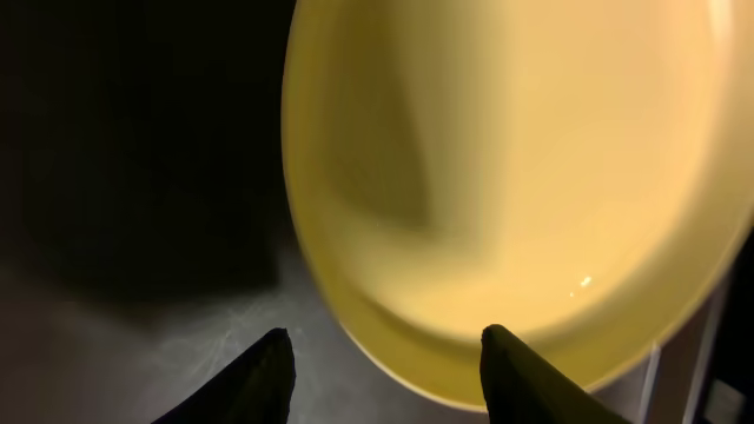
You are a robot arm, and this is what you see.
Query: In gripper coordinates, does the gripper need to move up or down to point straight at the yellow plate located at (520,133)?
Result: In the tool frame, pointing straight at the yellow plate located at (520,133) requires the gripper to move up.
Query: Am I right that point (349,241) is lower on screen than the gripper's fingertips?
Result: No.
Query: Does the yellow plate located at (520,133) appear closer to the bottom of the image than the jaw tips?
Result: No.
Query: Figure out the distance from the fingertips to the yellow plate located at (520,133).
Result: The Euclidean distance from the gripper fingertips to the yellow plate is 8.0 cm.
